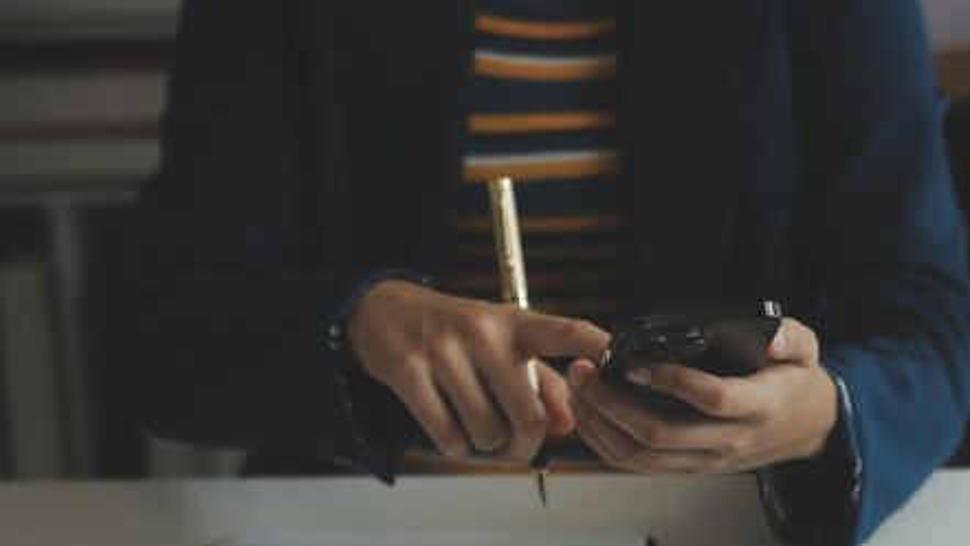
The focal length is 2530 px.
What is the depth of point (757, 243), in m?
1.399
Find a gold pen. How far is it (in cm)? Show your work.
Position in the image: (515, 291)
Edge pixels: (498, 179), (546, 500)
Apparent size = √((546 - 498)² + (500 - 179)²) = 325 px
Physical size ≈ 14.5 cm
Depth = focal length × physical size / apparent size = 2530 × 14.5 / 325 = 112.9 cm
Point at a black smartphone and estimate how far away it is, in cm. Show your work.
Position in the image: (693, 340)
Edge pixels: (608, 348), (777, 329)
Apparent size = √((777 - 608)² + (348 - 329)²) = 170 px
Physical size ≈ 6.9 cm
Depth = focal length × physical size / apparent size = 2530 × 6.9 / 170 = 102.7 cm
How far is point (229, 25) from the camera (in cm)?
136.7
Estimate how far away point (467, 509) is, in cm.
124.3
